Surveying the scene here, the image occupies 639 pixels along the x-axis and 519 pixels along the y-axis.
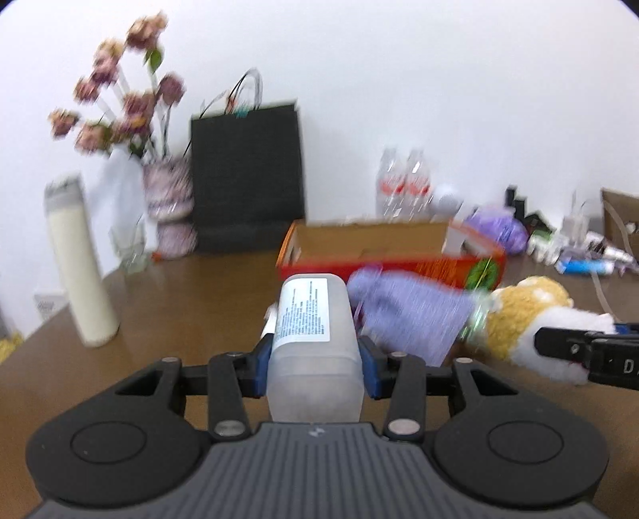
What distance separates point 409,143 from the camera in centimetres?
67.9

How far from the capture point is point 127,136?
0.53 metres

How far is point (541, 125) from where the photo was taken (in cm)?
63.0

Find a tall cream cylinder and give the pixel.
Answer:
(78, 260)

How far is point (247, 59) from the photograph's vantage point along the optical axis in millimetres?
601

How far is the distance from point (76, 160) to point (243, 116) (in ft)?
2.07

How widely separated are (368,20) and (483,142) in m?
0.45

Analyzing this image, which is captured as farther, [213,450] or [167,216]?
[167,216]

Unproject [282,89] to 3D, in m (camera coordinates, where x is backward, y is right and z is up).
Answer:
(-0.635, -0.088, 0.437)

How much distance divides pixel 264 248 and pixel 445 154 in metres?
0.52

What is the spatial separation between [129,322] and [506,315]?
475 millimetres

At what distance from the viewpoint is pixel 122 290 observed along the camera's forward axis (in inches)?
19.42

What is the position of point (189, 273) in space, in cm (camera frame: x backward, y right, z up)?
(-56.1, -25.8, -1.1)

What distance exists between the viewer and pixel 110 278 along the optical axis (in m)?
0.56

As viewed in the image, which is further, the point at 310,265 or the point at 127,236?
the point at 127,236

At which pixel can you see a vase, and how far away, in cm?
(168, 189), 60.9 cm

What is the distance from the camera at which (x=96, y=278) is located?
1.050ft

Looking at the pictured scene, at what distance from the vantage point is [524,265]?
1.676ft

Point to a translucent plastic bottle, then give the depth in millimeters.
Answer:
(312, 319), 131 millimeters

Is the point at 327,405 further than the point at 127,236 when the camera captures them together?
No
